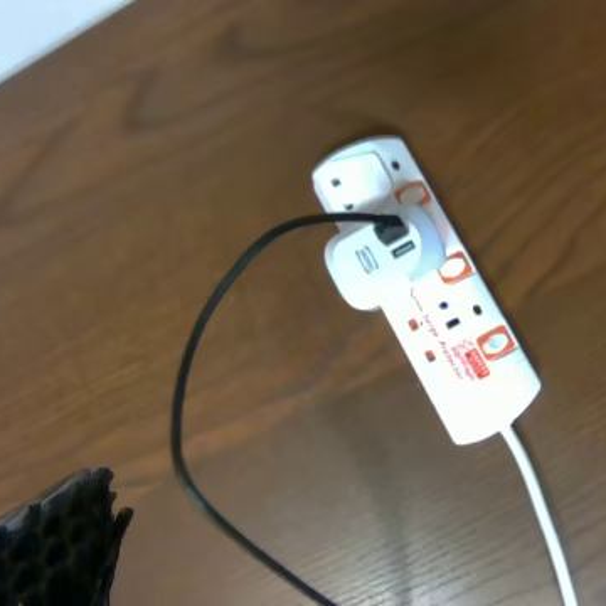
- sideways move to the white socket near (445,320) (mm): 50 right
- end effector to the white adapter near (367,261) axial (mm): 232
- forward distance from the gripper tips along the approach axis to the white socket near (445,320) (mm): 239
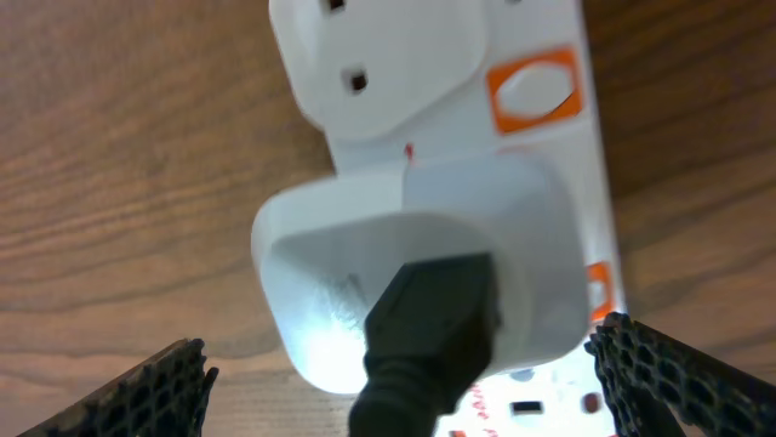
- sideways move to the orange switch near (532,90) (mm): 34 right
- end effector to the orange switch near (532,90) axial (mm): 22
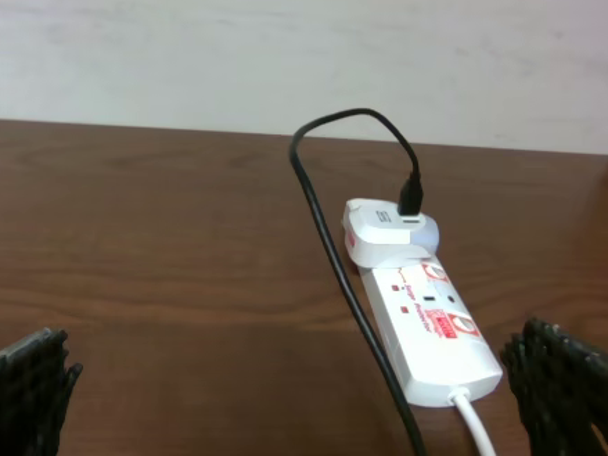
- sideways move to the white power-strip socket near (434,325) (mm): 104 right
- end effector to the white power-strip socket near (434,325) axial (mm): 168
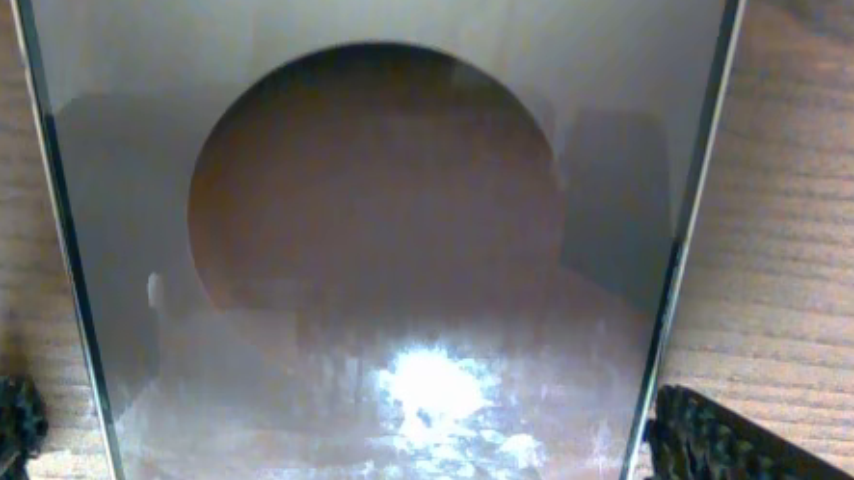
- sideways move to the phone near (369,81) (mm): 3 right
